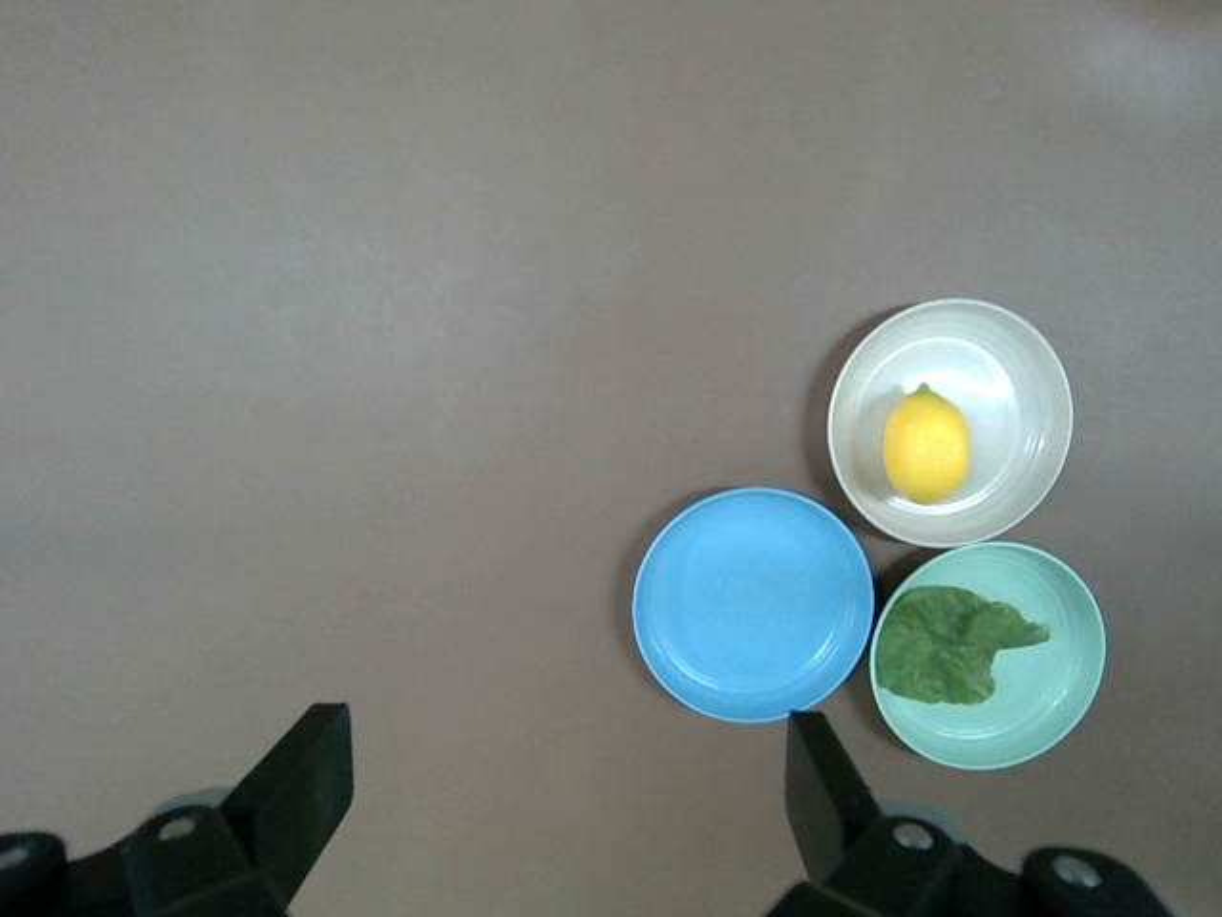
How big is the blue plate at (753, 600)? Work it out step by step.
Real size ≈ 19.6 cm
Edges: (634, 604), (873, 604)
Size in the image = 873 - 634 = 239 px
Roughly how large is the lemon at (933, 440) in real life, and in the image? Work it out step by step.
Real size ≈ 7.5 cm
Edges: (896, 487), (958, 409)
Size in the image = sqrt((958 - 896)^2 + (487 - 409)^2) = 100 px
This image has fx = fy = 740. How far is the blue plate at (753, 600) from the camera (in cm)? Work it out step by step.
Depth = focal length * real size / size in the image = 740 * 19.6 / 239 = 60.7 cm
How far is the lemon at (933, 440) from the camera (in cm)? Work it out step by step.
Depth = focal length * real size / size in the image = 740 * 7.5 / 100 = 55.5 cm
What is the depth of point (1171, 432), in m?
0.61
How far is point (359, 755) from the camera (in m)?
0.64
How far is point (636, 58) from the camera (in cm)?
56.8
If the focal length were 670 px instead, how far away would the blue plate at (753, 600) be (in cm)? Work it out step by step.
Depth = focal length * real size / size in the image = 670 * 19.6 / 239 = 54.9 cm
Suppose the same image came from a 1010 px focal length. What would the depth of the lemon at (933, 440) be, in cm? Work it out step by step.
Depth = focal length * real size / size in the image = 1010 * 7.5 / 100 = 75.8 cm
